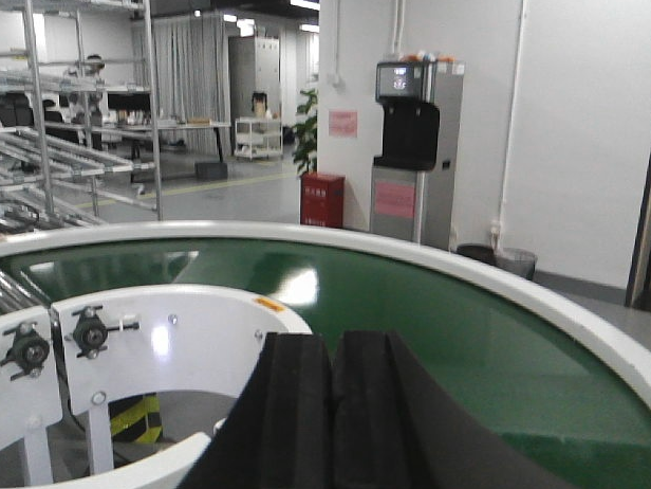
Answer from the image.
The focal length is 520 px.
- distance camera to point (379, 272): 132 cm
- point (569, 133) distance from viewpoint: 289 cm
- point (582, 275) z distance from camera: 300 cm
